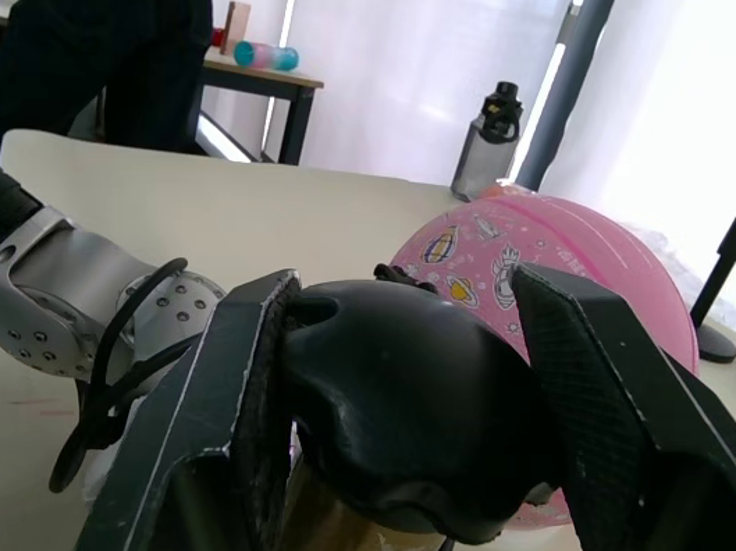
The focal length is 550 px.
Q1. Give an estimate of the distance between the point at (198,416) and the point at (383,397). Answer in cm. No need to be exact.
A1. 2

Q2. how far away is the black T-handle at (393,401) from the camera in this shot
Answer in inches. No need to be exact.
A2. 3

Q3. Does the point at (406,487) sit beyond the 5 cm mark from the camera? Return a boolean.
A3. true

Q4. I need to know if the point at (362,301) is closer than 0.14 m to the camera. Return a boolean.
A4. true

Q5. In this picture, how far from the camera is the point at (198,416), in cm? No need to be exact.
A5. 6

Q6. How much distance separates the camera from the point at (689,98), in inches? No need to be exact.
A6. 34

